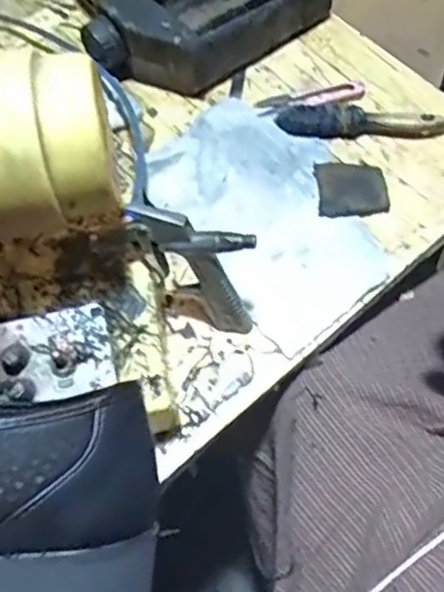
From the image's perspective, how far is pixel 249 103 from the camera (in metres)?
0.600

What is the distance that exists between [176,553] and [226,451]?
149 mm

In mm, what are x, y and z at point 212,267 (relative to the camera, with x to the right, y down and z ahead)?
(-6, -20, 447)

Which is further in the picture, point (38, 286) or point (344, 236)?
point (344, 236)

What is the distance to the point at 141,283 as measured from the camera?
0.453 m

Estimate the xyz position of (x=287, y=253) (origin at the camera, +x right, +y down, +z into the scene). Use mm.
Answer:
(53, -35, 516)

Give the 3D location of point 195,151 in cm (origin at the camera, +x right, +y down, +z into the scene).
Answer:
(-2.2, -12.4, 55.2)

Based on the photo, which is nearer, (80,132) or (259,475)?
(80,132)

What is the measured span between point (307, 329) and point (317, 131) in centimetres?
18.9

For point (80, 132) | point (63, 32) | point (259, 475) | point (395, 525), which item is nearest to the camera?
point (80, 132)

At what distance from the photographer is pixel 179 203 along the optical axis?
0.524 meters

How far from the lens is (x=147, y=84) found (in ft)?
1.992

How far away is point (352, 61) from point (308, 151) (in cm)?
12.6

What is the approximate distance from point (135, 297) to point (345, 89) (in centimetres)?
29.8

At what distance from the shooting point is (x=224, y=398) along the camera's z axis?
47.3 cm

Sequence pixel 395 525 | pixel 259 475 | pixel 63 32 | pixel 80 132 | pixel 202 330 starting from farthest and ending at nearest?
pixel 63 32
pixel 259 475
pixel 202 330
pixel 395 525
pixel 80 132

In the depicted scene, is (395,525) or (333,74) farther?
(333,74)

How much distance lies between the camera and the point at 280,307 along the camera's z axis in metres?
0.497

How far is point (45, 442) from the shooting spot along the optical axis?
0.909 feet

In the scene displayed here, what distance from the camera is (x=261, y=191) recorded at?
536mm

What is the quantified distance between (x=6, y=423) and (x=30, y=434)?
1.0cm

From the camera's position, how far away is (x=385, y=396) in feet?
1.524

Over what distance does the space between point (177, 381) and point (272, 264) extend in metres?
0.115
